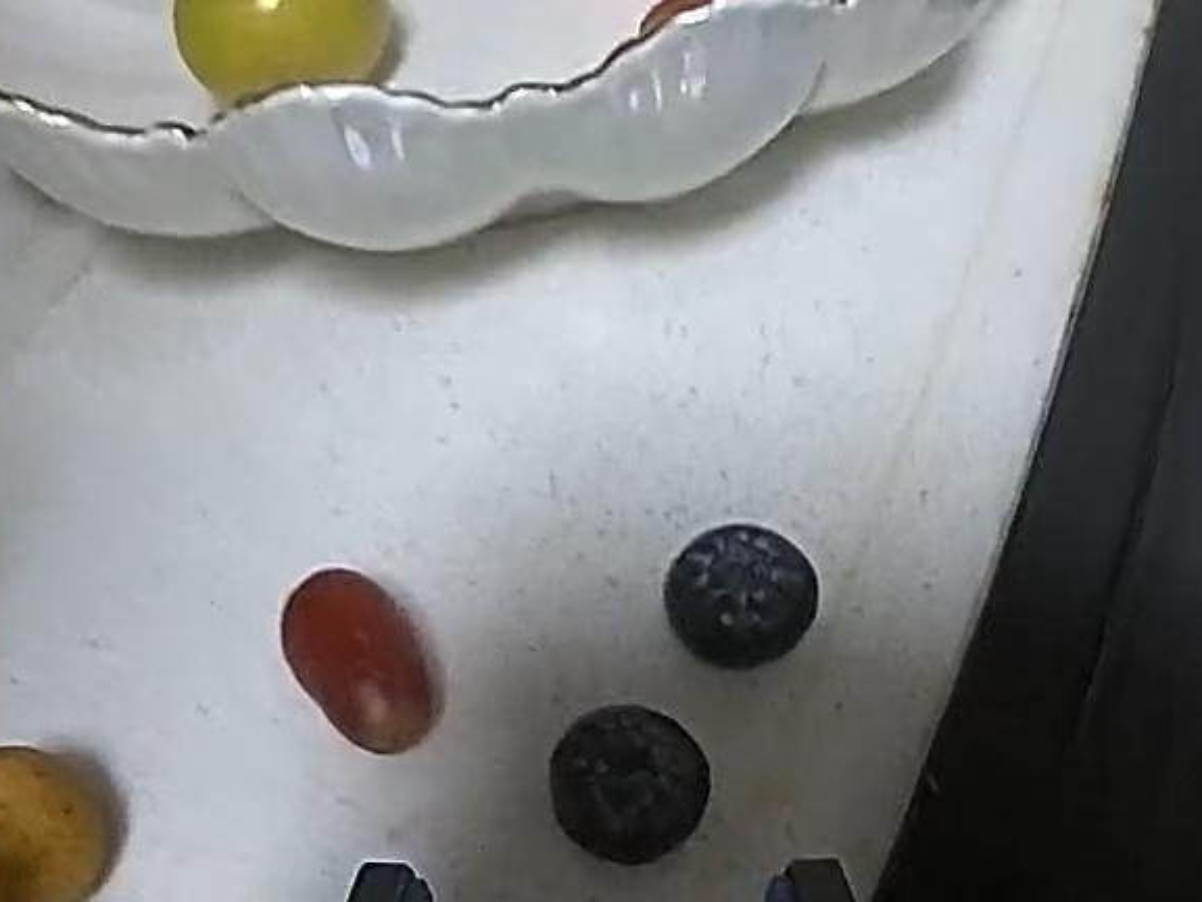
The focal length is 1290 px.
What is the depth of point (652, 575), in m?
0.202
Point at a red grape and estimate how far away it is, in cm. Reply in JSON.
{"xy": [355, 656], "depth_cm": 18.4}
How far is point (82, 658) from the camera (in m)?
0.208
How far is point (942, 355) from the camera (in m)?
0.220
